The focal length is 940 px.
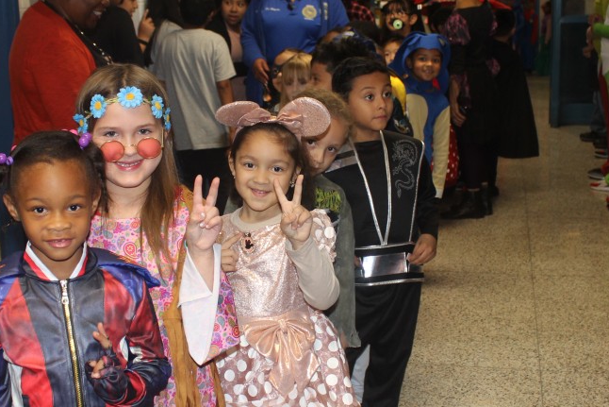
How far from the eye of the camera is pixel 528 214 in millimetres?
6334

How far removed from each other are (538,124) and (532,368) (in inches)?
263

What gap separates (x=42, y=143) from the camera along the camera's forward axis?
6.14 ft

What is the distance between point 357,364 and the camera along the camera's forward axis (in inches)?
117

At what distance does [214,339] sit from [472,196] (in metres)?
4.48

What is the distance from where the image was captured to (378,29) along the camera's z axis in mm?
5832

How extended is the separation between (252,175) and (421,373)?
1803 millimetres

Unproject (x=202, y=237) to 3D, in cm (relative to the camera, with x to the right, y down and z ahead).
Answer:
(-23, 7, 206)

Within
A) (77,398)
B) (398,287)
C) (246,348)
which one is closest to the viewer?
(77,398)

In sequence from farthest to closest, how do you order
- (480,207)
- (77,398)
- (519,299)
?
(480,207) > (519,299) > (77,398)

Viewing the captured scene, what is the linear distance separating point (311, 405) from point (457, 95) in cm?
419

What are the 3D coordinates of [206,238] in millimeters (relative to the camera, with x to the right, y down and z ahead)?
(-215, 77, 2063)

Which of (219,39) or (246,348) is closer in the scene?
(246,348)

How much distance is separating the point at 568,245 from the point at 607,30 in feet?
6.06

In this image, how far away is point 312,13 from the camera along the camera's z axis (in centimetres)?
574

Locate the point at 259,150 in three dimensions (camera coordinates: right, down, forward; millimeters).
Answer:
(-109, -129, 2287)

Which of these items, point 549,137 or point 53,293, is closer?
point 53,293

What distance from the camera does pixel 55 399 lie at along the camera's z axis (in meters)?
1.78

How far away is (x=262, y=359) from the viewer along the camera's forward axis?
2276 millimetres

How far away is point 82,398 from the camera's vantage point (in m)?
1.79

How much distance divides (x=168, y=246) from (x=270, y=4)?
381 centimetres

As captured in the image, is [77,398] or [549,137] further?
[549,137]

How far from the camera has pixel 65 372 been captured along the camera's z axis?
1.77 m
